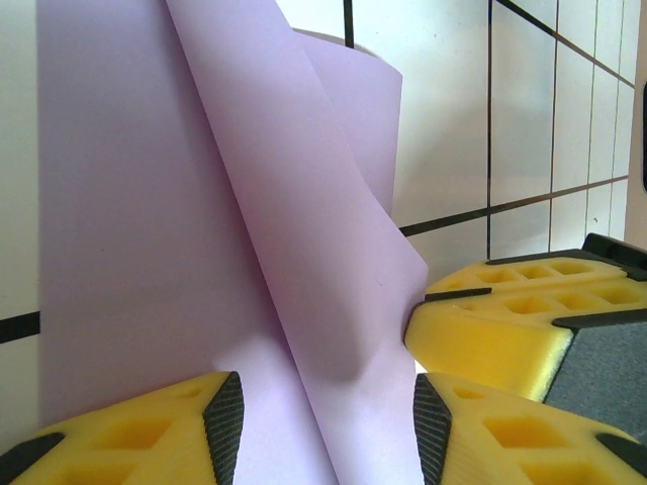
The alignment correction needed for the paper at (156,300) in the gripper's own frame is 0.036 meters left and 0.024 meters up.
